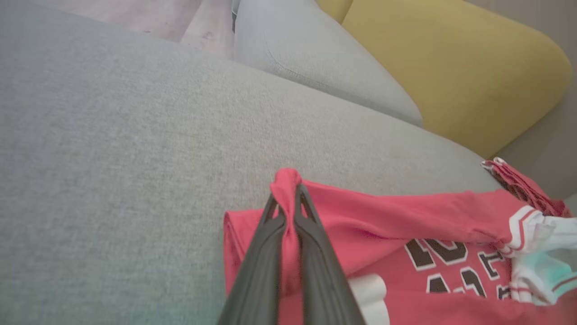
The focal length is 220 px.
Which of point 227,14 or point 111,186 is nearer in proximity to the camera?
point 111,186

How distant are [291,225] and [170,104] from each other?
0.541 feet

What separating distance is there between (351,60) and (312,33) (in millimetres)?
172

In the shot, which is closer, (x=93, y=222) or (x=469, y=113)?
(x=93, y=222)

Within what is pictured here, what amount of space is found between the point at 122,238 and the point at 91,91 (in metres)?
0.127

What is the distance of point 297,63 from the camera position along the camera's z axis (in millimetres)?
515

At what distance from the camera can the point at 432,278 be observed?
0.173 metres

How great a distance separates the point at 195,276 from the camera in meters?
0.113

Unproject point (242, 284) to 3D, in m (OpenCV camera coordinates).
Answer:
(-0.012, 0.030, 0.059)

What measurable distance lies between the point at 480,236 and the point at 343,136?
0.166 m

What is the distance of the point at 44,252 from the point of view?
9.4 centimetres

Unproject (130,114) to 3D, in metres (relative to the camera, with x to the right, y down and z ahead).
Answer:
(-0.118, -0.043, 0.161)

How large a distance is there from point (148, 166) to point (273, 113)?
13.6 cm

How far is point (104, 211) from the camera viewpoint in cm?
11.4

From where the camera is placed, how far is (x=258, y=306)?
2.16 inches

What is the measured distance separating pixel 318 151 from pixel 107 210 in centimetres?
17.1

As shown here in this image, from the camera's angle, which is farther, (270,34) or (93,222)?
(270,34)

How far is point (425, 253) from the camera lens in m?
0.185

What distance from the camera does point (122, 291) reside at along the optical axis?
0.320ft

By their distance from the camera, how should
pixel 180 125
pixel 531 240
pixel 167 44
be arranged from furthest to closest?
pixel 167 44 > pixel 531 240 > pixel 180 125

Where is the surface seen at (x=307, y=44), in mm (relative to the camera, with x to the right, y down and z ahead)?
(52, -352, 598)

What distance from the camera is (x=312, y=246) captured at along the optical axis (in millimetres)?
71

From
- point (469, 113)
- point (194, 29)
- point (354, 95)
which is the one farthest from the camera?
point (194, 29)
